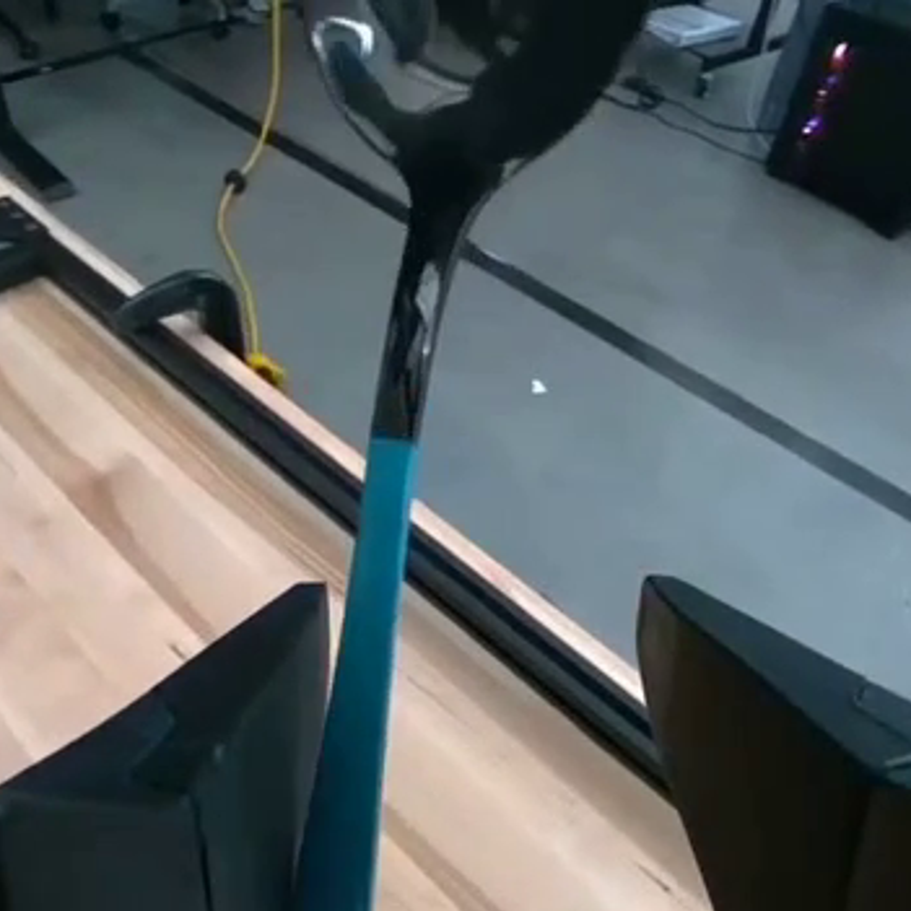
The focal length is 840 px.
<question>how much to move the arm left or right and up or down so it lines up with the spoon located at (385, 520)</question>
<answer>Left: 12 mm, up: 14 mm.</answer>
